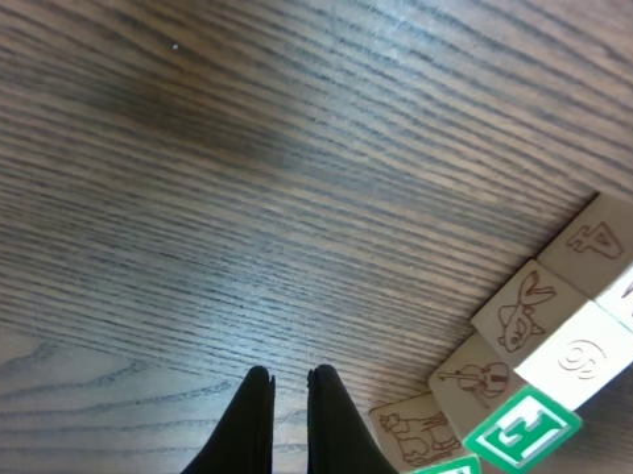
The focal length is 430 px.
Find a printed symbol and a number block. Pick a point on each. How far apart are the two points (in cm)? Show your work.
Printed symbol: pixel (518, 324), depth ≈ 13.6 cm
Number block: pixel (513, 425), depth ≈ 13.6 cm
Gap in the image plane ≈ 3.2 cm
Depth gap = 13.6 - 13.6 = 0.0 cm
Distance = √(gap in the image plane² + depth gap²) = √(3.2² + 0.0²) = 3.2 cm
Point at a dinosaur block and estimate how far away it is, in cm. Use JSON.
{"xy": [628, 254], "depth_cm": 11.9}
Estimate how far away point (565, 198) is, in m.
0.141
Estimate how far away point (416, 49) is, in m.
0.121
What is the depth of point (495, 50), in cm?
12.2
